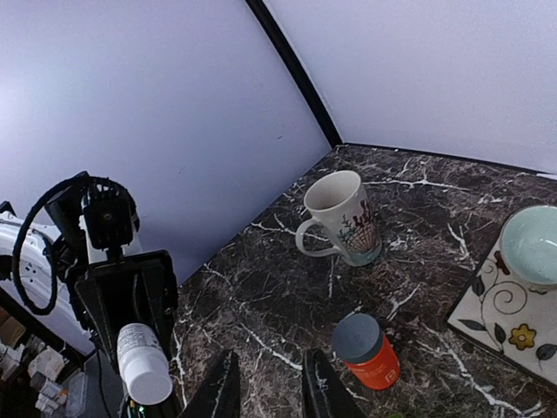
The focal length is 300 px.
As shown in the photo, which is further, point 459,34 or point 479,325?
point 459,34

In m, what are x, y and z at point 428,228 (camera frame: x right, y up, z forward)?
(0.263, -0.031, 0.448)

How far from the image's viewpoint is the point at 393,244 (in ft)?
1.539

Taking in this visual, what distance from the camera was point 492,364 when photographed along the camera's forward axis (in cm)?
24.1

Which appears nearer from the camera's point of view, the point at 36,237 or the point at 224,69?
the point at 36,237

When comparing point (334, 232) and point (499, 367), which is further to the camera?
point (334, 232)

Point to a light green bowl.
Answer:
[533, 246]

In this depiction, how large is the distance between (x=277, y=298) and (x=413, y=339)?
258mm

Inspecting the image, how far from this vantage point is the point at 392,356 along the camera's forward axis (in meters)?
0.283

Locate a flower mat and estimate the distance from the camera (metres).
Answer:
[509, 322], 0.255 metres

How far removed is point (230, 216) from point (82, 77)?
523 millimetres

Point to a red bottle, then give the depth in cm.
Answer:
(365, 350), 25.0 cm

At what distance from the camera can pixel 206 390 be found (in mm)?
67

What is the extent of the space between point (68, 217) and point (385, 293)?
0.421 m

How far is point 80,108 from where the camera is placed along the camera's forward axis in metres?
0.560

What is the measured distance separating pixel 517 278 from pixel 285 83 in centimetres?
73.5

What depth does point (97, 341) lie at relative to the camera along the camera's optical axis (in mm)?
207

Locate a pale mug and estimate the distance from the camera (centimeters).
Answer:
(342, 218), 40.8 centimeters

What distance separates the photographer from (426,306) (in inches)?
13.90

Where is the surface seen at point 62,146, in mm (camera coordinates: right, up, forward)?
(-476, 144, 558)

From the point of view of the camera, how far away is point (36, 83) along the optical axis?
489mm
